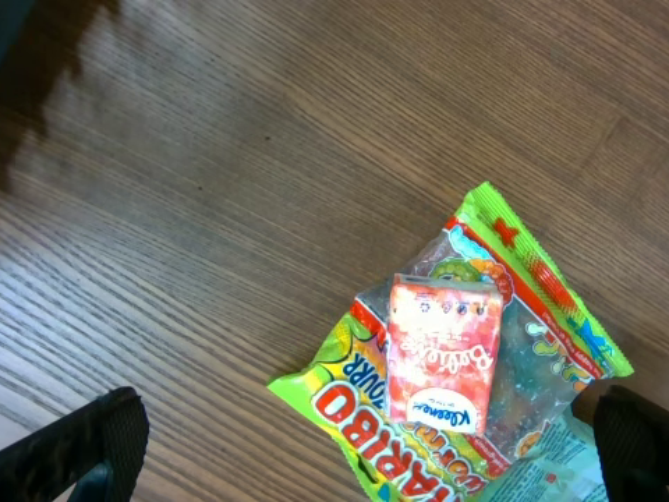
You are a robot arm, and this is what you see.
The spot at pixel (147, 137) lies at roughly 25.0 centimetres from the camera.
The distance from the camera to the spot at pixel (382, 396) comes out to 24.3 centimetres.
In camera coordinates, the spot at pixel (232, 279) has a depth of 26.1 centimetres.
In camera coordinates, the spot at pixel (322, 478) has a depth of 27.8 centimetres.
From where the picture was taken, the spot at pixel (6, 82) is about 24.7 centimetres away.
